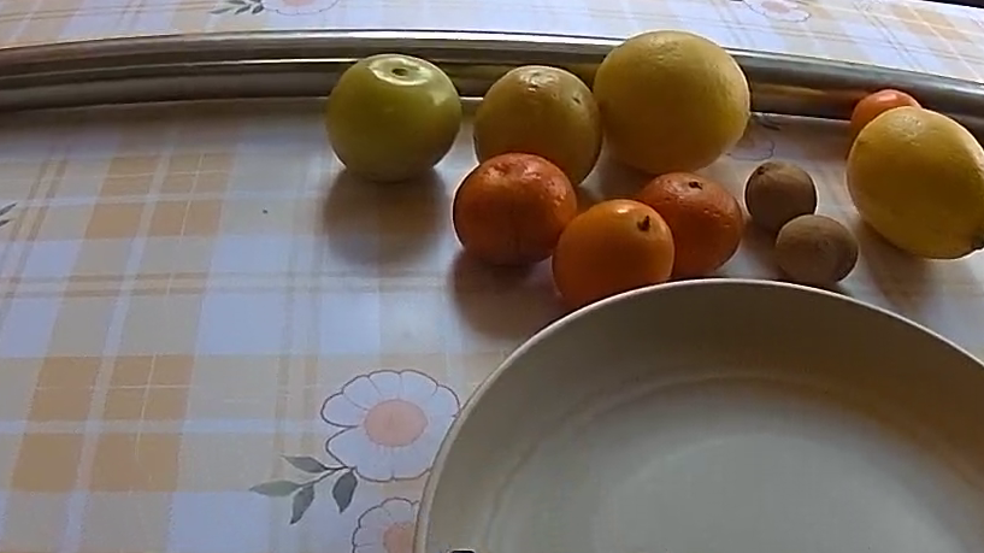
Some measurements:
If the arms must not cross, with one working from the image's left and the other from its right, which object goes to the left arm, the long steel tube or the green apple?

the long steel tube

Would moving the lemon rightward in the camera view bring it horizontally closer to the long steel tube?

no

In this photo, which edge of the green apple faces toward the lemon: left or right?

right

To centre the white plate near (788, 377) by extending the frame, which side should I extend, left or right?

right

